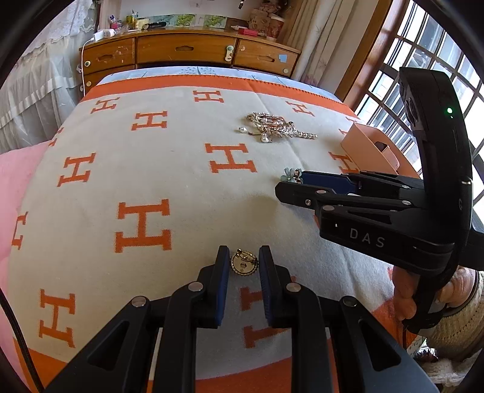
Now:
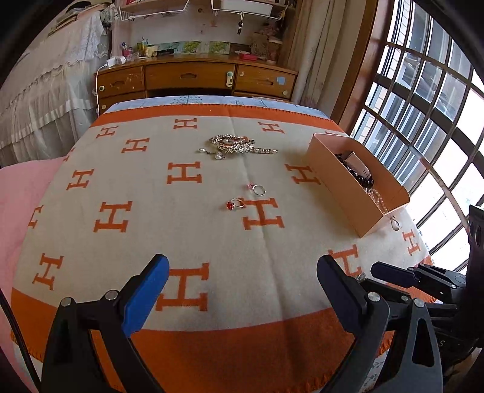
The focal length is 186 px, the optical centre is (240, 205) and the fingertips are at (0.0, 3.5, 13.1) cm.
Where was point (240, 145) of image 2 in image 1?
[285, 127]
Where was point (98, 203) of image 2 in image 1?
[112, 205]
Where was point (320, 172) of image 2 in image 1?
[358, 162]
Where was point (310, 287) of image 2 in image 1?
[376, 282]
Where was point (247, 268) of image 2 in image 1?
[330, 274]
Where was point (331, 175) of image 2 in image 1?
[373, 168]
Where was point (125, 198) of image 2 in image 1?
[153, 195]
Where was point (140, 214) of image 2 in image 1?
[188, 219]
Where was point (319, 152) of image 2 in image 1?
[360, 144]
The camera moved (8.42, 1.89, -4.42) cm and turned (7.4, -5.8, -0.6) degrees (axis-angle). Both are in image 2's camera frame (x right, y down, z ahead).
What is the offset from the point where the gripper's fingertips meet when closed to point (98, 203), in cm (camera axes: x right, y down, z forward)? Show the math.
Same point in image 1: (112, 205)
Lens distortion: too large to triangulate
Depth ~ 18.4 cm
Right of the camera ~ -17.9 cm
Down from the camera ~ -0.2 cm
From the fingertips = (right, down, depth) - fingertips = (-17.9, -0.2, 18.4) - (0.0, 3.5, 13.1) = (-17.9, -3.7, 5.3) cm
Would the fingertips close on that exact spot? no
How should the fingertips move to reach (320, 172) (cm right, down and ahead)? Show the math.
Same point in image 1: (358, 162)
Lens distortion: too large to triangulate
Depth ~ 27.0 cm
Right of the camera ~ 12.4 cm
Down from the camera ~ -5.2 cm
From the fingertips = (right, down, depth) - fingertips = (12.4, -5.2, 27.0) - (0.0, 3.5, 13.1) = (12.4, -8.7, 13.9) cm
Would the fingertips close on that exact spot? no
